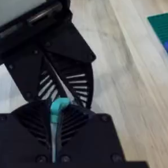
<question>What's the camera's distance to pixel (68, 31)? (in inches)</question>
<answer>9 inches</answer>
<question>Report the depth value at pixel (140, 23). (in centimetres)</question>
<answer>44 centimetres</answer>
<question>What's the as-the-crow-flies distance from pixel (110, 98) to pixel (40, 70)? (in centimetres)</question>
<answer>16 centimetres</answer>
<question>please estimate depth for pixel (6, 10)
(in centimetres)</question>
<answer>20 centimetres</answer>
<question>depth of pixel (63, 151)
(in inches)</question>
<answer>5 inches</answer>
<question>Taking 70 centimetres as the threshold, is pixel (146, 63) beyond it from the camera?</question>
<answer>no</answer>
